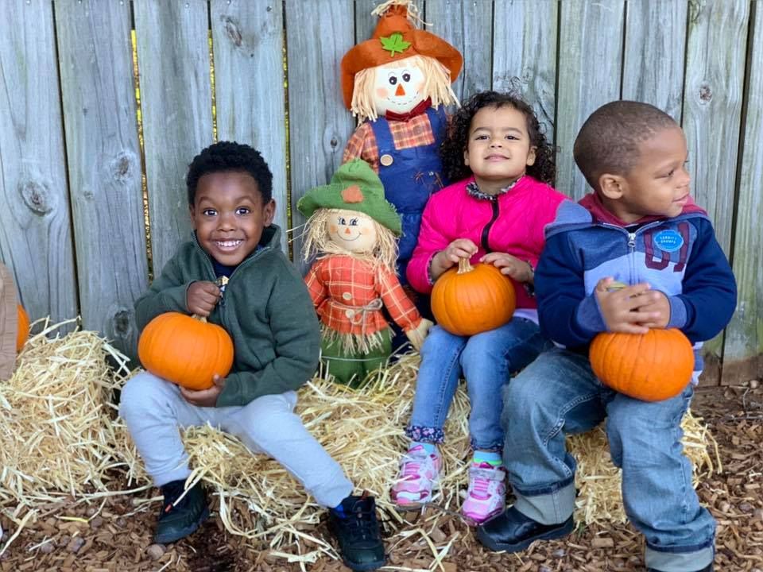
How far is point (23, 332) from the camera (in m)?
3.766
